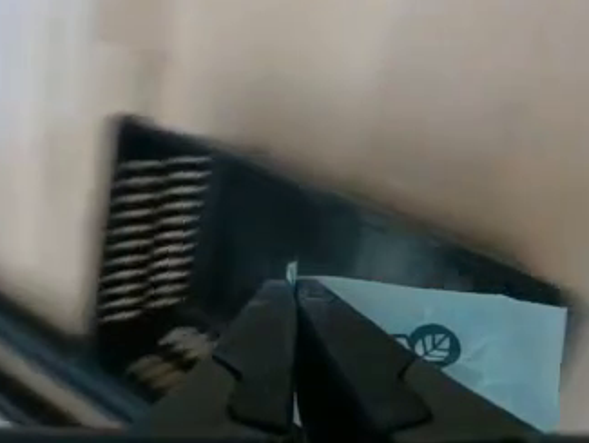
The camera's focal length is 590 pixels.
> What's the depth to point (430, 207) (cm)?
21.6 cm
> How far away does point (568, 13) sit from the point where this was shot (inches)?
7.3 in
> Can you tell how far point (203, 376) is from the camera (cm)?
6.8 cm
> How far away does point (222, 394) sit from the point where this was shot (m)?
0.064 m
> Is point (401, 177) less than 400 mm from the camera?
yep
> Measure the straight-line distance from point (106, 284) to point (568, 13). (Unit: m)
0.185 m
